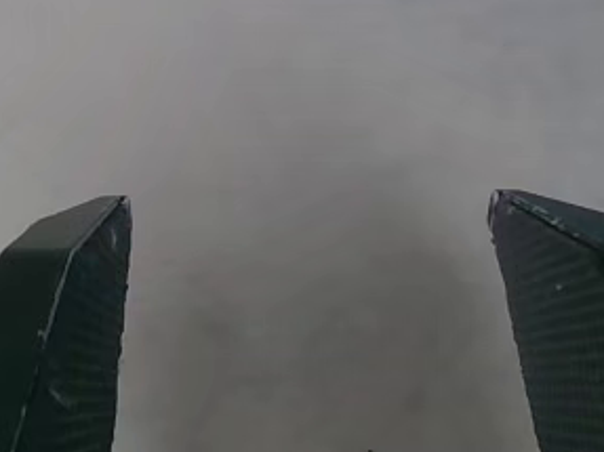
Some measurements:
Measured from the camera, the spot at pixel (287, 419) is 153 mm away.
Measured from the camera, the spot at pixel (354, 404) is 155 mm away.
Measured from the camera, the spot at pixel (253, 251) is 170 mm away.
Measured from the camera, the spot at pixel (506, 28) is 218 mm away.
Measured from the camera, the spot at pixel (268, 215) is 176 mm away.
Measured from the camera, the spot at pixel (310, 301) is 165 mm away.
The camera sees the spot at pixel (405, 110) at a depth of 197 mm.
